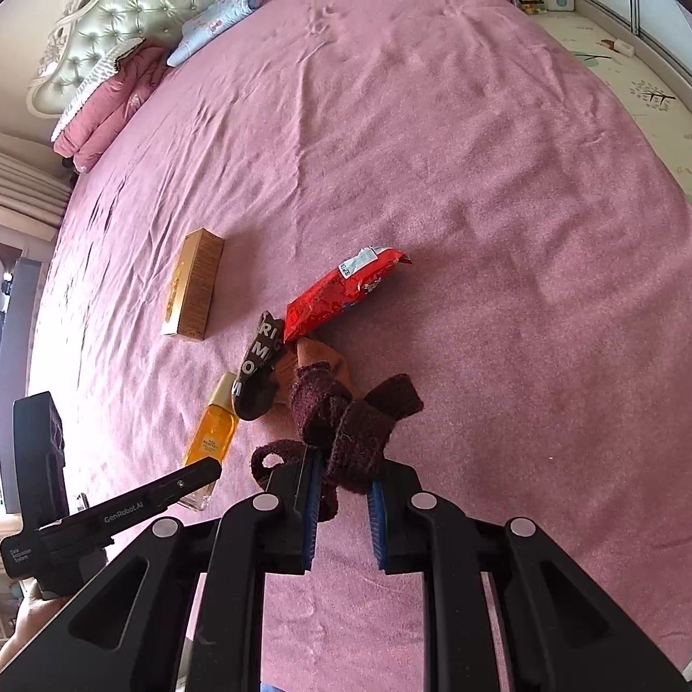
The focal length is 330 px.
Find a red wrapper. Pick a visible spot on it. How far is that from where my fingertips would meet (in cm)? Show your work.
Where the fingertips would meet: pixel (342, 447), depth ≈ 12.9 cm
Red wrapper: pixel (343, 287), depth ≈ 23.1 cm
Ahead = object depth - fingertip depth = 23.1 - 12.9 = 10.2 cm
Right of the fingertips ≈ 0.1 cm
Down from the fingertips ≈ -8.7 cm
Distance = √(ahead² + right² + down²) = √(10.2² + 0.1² + (-8.7)²) = 13.4 cm
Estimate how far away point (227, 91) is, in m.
0.459
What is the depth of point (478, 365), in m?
0.203
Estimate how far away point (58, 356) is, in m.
0.692
